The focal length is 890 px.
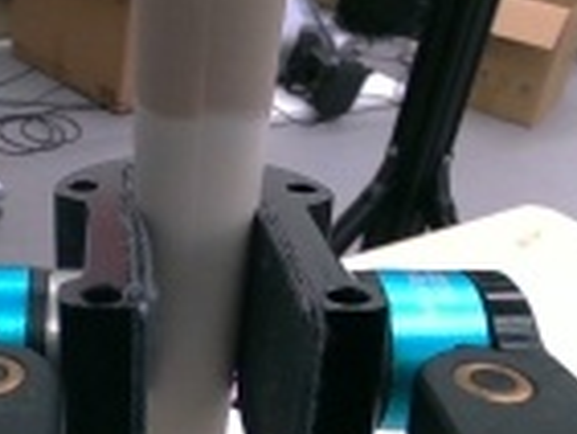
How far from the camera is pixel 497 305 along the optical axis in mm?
87

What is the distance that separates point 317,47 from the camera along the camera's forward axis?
260.1 centimetres

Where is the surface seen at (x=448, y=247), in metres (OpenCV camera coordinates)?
(0.119, 0.023, 0.733)

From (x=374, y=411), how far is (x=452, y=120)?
1.510 m

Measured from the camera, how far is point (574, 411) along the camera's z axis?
0.073 metres

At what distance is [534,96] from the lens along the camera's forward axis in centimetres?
279.4

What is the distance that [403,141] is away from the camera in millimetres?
1588

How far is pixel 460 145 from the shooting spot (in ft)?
8.649

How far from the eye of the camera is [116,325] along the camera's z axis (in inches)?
3.02

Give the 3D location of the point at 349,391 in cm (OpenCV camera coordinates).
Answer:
(0.5, 1.5, 8.1)

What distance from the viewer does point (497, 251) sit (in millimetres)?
745

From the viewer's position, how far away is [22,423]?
0.205 ft

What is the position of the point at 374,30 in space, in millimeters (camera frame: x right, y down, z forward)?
(293, -678, 3347)
